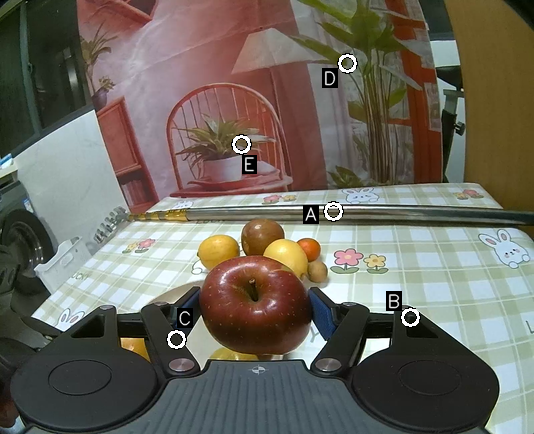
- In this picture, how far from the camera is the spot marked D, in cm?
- about 54.3 centimetres
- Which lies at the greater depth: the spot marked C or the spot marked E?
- the spot marked E
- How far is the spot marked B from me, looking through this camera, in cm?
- about 8.0 centimetres
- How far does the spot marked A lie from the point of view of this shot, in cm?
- about 41.4 centimetres
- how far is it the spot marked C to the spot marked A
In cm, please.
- about 38.4 centimetres
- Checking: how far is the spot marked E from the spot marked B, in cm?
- about 76.4 centimetres
